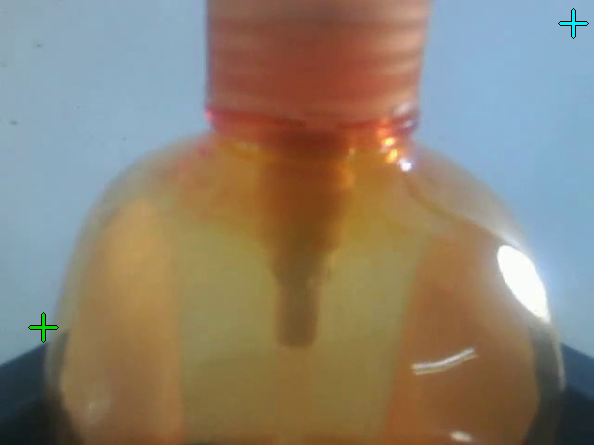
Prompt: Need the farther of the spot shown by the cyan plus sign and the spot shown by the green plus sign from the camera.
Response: The spot shown by the cyan plus sign

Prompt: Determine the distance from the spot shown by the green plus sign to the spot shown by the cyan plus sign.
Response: 67.6 centimetres

